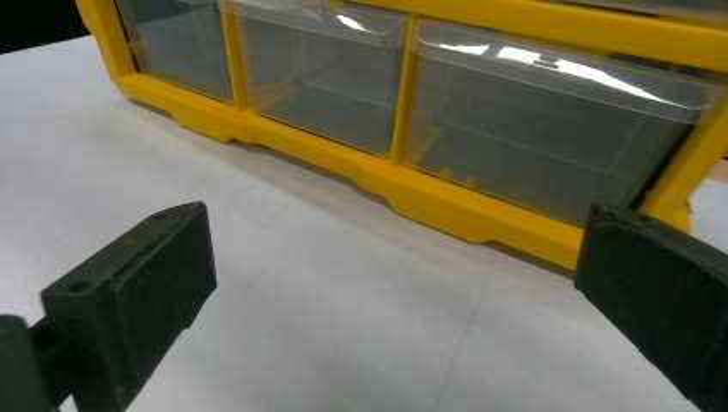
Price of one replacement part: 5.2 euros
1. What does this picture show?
It shows a robot gripper's two dark fingers open in front of a yellow cabinet with transparent drawers on a whitish surface.
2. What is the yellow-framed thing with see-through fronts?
A storage unit with clear drawers
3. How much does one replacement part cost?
One replacement part costs 5.2 euros.
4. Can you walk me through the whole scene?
A yellow storage unit with clear plastic drawers stands on a pale, smooth surface. Two dark gripper fingers reach in from the lower left and right, with nothing held between them. The drawers that can be seen into look empty.
5. Please determine how far apart point column 318, row 368 and the bottom drawers located at column 531, row 121 are. Answer in inches. Leave out the unit.
5.6
